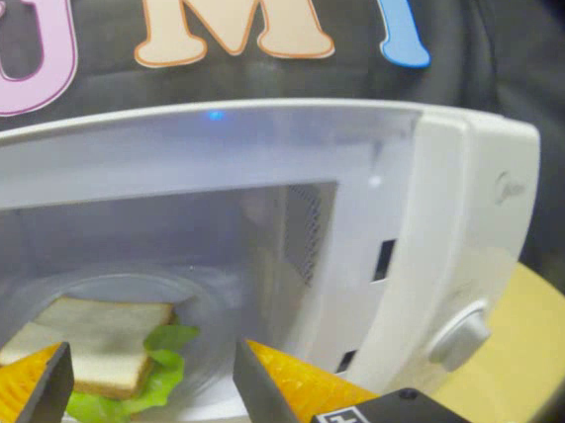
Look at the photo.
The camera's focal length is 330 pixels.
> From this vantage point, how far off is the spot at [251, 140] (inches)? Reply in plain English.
From the lens, the spot at [251, 140] is about 5.0 in away.
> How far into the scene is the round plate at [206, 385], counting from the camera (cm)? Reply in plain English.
The distance between the lens and the round plate at [206, 385] is 24.2 cm.
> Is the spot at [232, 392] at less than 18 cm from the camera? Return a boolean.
false
